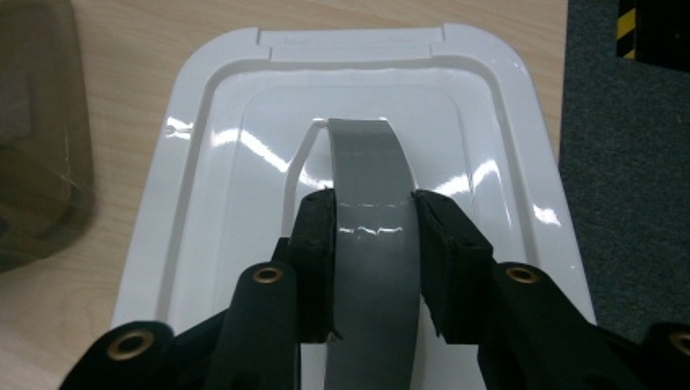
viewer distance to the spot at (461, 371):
14.4 centimeters.
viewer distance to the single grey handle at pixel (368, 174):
11.4 centimeters.
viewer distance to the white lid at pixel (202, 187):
19.0 centimeters.
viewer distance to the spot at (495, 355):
6.9 centimeters.
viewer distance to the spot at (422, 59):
22.0 centimeters.
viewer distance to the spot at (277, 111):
20.6 centimeters.
